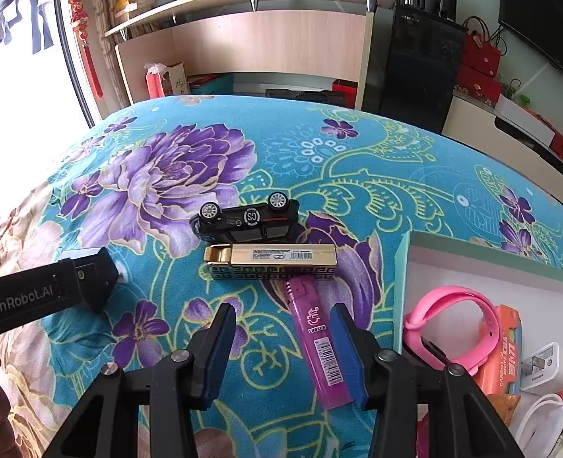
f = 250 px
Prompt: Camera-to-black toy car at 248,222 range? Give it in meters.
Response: 0.149 metres.

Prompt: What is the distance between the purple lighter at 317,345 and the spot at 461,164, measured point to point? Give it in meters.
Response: 0.272 metres.

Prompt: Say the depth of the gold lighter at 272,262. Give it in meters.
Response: 0.141 metres.

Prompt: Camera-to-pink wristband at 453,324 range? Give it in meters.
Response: 0.123 metres.

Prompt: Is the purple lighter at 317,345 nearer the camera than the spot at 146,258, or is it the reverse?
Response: The purple lighter at 317,345.

